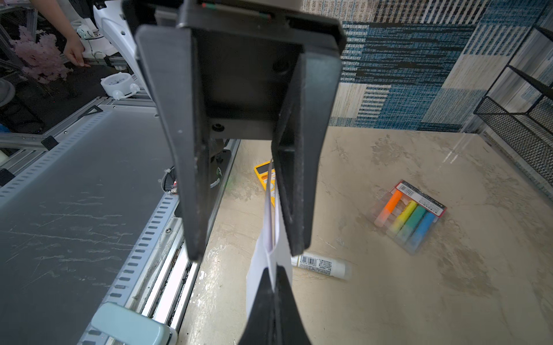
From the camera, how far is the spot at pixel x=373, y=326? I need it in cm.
around 28 cm
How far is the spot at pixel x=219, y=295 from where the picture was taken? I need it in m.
around 0.30 m
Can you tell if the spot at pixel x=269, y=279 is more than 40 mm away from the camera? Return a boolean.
true
